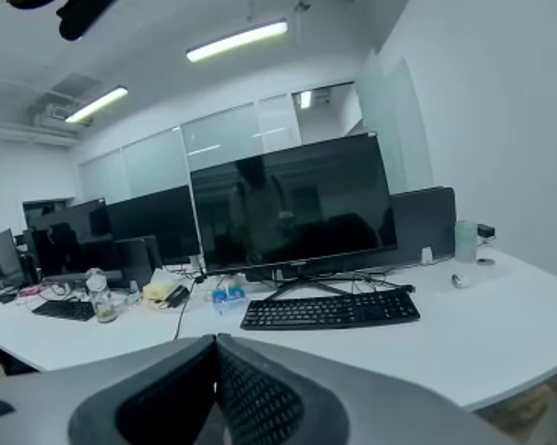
### Tell me the distance from the viewpoint to the monitor at (288, 201). Give it in m.
The depth is 0.71 metres.

### Depth reading at the spot at (41, 136) in m?
The spot at (41, 136) sits about 2.31 metres away.

### Need to know if the spot at (146, 264) is further from the camera than the spot at (253, 145). Return a boolean.
false

